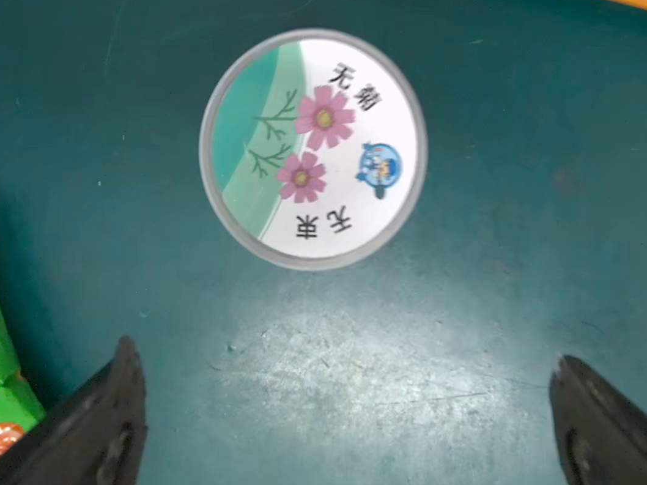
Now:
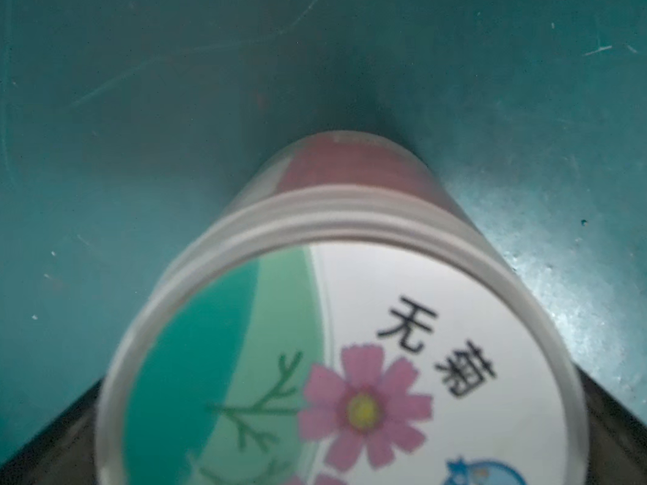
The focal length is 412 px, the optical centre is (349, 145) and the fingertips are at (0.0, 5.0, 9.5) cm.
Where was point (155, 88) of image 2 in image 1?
[209, 38]
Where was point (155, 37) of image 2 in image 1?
[215, 8]
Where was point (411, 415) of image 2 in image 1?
[345, 120]
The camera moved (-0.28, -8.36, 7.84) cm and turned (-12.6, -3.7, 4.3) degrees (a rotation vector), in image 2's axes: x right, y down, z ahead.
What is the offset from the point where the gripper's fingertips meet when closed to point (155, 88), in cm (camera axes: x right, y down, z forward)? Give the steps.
Same point in image 1: (209, 38)
Lens distortion: small
Corrected for the turn = (209, 38) rotated by (12.6, 3.7, -4.3) degrees = (216, -52)
Shift in y = -52 - 88 = -140 px
Pixels from centre = -52 - 145 = -197 px
Depth = (focal length * move down - pixels from centre * move ahead) / shift = (412 * (-8.36) - (-197) * 7.84) / (-140) = (-3444.32 - (-1544.48)) / (-140) = -1899.84 / (-140) = 13.6 cm
Right of the camera: about -6.4 cm
Down from the camera: about -1.7 cm
Offset = (right, down, depth) - fingertips = (-6.4, -1.7, 13.6) - (0.0, 5.0, 9.5) = (-6.4, -6.7, 4.1) cm
If I closed now, would that point be between the fingertips? no
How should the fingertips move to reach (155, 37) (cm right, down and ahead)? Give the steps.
Same point in image 1: (215, 8)
Lens distortion: small
Corrected for the turn = (215, 8) rotated by (12.6, 3.7, -4.3) degrees = (218, -87)
Shift in y = -87 - 37 = -124 px
Pixels from centre = -87 - 145 = -232 px
Depth = (focal length * move down - pixels from centre * move ahead) / shift = (412 * (-8.36) - (-232) * 7.84) / (-124) = (-3444.32 - (-1818.88)) / (-124) = -1625.44 / (-124) = 13.1 cm
Right of the camera: about -6.2 cm
Down from the camera: about -3.2 cm
Offset = (right, down, depth) - fingertips = (-6.2, -3.2, 13.1) - (0.0, 5.0, 9.5) = (-6.2, -8.2, 3.6) cm
If I closed now, would that point be between the fingertips? no
